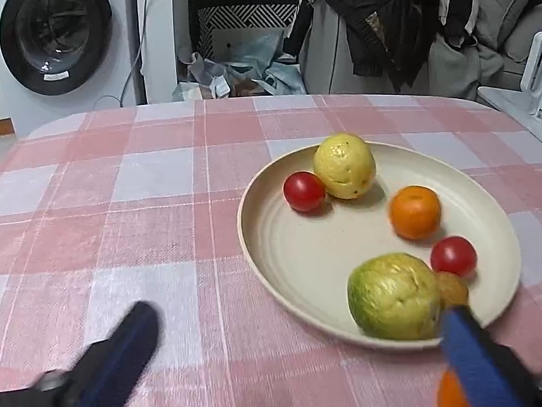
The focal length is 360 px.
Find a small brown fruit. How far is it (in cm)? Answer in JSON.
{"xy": [452, 289], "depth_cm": 18.6}
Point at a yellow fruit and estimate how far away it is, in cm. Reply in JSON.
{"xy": [344, 165], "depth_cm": 25.8}
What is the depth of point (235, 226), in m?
0.258
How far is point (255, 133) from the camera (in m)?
0.368
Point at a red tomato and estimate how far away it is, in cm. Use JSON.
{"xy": [305, 191], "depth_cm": 25.6}
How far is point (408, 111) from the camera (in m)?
0.440
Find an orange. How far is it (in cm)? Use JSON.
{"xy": [414, 212], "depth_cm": 23.3}
